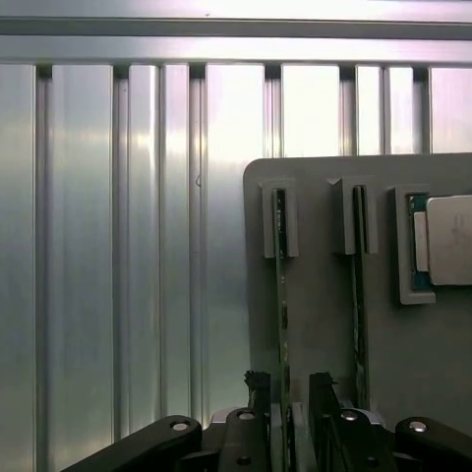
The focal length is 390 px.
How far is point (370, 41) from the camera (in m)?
0.206
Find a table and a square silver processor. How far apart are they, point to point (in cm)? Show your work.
Table: at (87, 246), depth ≈ 19.7 cm
Square silver processor: at (464, 240), depth ≈ 18.4 cm
Difference in the image plane ≈ 18.6 cm
Depth difference = 19.7 - 18.4 = 1.3 cm
Straight-line distance = sqrt(difference in the image plane^2 + depth difference^2) = sqrt(18.6^2 + 1.3^2) = 18.6 cm
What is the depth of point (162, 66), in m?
0.203
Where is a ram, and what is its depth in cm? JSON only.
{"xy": [282, 294], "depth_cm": 18.2}
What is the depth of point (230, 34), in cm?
20.6
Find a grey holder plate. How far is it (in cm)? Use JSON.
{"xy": [449, 374], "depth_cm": 19.6}
